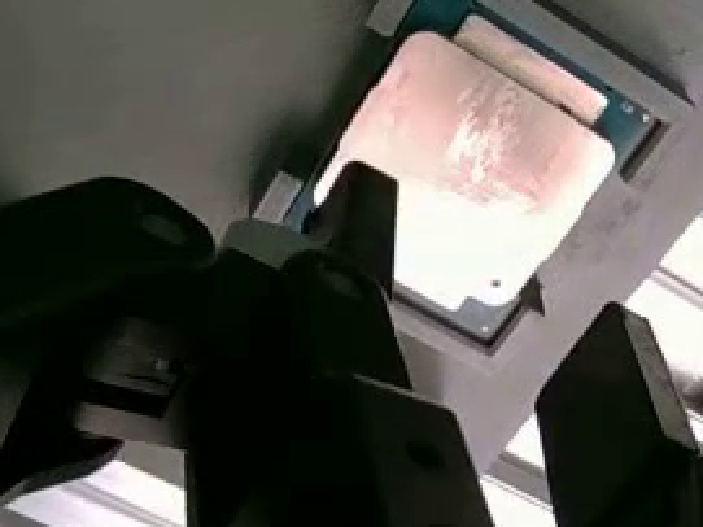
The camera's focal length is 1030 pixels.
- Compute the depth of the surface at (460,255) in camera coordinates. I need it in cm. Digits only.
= 18.8
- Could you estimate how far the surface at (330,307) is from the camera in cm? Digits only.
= 11.6
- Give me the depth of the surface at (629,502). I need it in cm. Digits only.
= 13.0
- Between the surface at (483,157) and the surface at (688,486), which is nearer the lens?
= surface at (688,486)
